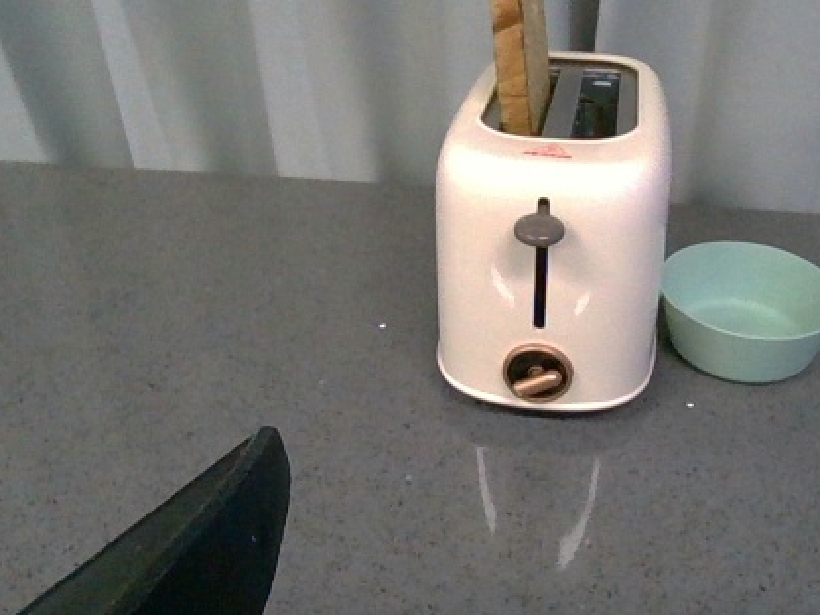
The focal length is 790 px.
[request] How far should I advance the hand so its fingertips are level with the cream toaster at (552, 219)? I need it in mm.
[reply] 260 mm
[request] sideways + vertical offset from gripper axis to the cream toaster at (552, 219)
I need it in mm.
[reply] 5 mm right, then 85 mm down
